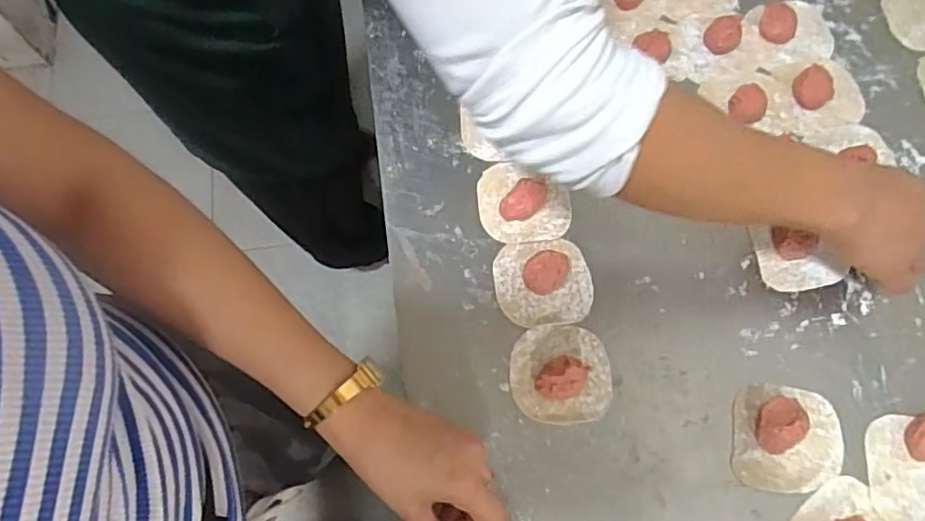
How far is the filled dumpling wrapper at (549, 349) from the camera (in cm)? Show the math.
Endpoints: (509, 374), (611, 374)
Real span ≈ 7.9 cm
Span in pixels = 611 − 509 = 102 px
Focal length ≈ 610 px
Distance from the camera = focal length × real span / span in pixels = 610 × 7.9 / 102 = 47.2 cm
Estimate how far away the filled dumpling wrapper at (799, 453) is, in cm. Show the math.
Endpoints: (731, 440), (843, 440)
Real span ≈ 8.3 cm
Span in pixels = 843 − 731 = 112 px
Distance from the camera = focal length × real span / span in pixels = 610 × 8.3 / 112 = 45.2 cm
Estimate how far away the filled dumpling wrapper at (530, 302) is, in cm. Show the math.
Endpoints: (493, 283), (593, 283)
Real span ≈ 8.1 cm
Span in pixels = 593 − 493 = 100 px
Distance from the camera = focal length × real span / span in pixels = 610 × 8.1 / 100 = 49.4 cm
